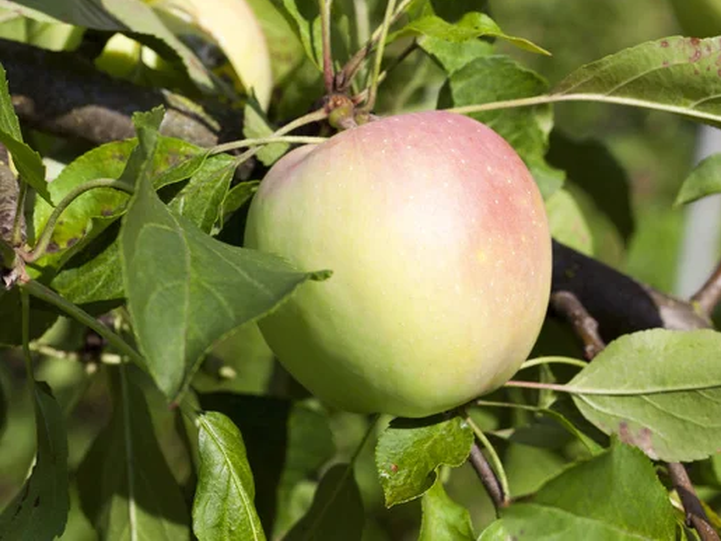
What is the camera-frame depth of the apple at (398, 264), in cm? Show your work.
Edge pixels: (416, 112), (416, 419)
Actual span across the view ~ 6.6 cm
Span in the image = 419 - 112 = 307 px
Focal length ~ 3950 px
Distance = focal length * actual span / span in the image = 3950 * 6.6 / 307 = 84.9 cm
